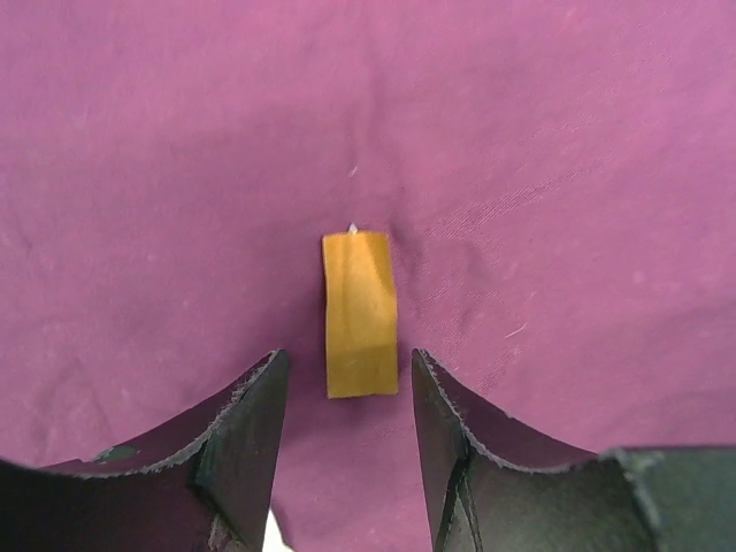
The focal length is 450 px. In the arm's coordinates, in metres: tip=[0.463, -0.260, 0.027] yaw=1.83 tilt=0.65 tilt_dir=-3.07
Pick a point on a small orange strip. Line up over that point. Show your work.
Small orange strip: at (361, 292)
Spot straight below the gripper: (350, 351)
Gap right in the picture ≈ 0.004 m
Gap up in the picture ≈ 0.020 m
Picture right, in the arm's axes = (cos(yaw), sin(yaw)) = (cos(1.83), sin(1.83)) = (-0.256, 0.967)
Picture up, in the arm's axes = (-sin(yaw), cos(yaw)) = (-0.967, -0.256)
Move = gap right × picture right + gap up × picture up = 0.004 × (-0.256, 0.967) + 0.020 × (-0.967, -0.256) = (-0.020, -0.001) m
New position = tip + move = (0.463, -0.260) + (-0.020, -0.001) = (0.443, -0.261) m
Length of the move = √((-0.020)² + (-0.001)²) = 0.02002 m
Lined up already (within 0.02 m)? 0.02002 ≥ 0.02, so no
